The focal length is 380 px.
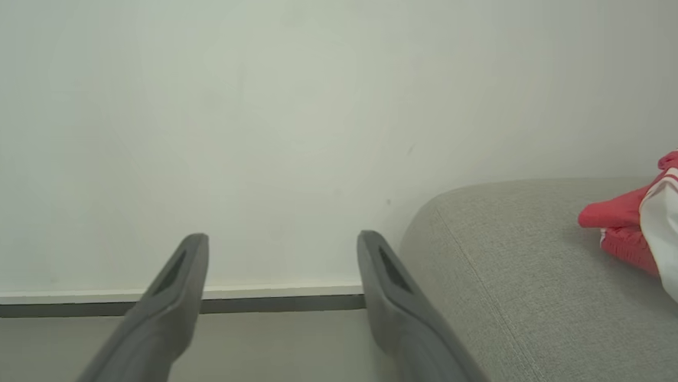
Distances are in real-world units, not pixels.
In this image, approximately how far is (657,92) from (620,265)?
1.402 feet

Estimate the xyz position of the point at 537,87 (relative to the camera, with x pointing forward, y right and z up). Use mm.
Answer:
(596, 296, 155)

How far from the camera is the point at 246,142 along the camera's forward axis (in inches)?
22.94

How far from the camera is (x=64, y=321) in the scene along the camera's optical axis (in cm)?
68.3

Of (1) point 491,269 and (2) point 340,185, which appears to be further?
(2) point 340,185

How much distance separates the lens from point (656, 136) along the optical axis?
0.646 m

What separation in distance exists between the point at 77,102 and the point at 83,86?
28 mm

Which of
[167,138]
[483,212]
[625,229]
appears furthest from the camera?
[167,138]

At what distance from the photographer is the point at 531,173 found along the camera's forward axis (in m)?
0.657

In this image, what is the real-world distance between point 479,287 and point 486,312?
0.029 meters

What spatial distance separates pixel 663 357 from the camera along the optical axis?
0.262m

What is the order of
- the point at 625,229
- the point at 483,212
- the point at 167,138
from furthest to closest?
the point at 167,138 → the point at 483,212 → the point at 625,229

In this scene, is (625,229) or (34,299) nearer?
(625,229)

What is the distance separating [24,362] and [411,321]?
83.2cm

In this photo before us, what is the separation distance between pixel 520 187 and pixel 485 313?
0.216 metres

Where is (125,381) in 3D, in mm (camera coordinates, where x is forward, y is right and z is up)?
(62, -39, -35)

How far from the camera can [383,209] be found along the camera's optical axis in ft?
2.169

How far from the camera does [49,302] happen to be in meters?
0.666

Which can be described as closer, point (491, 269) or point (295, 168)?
point (491, 269)

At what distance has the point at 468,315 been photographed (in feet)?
1.181

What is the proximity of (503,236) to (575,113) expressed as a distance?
331 millimetres

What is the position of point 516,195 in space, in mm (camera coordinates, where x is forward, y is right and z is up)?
(476, 213, -6)

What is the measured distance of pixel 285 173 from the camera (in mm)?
614
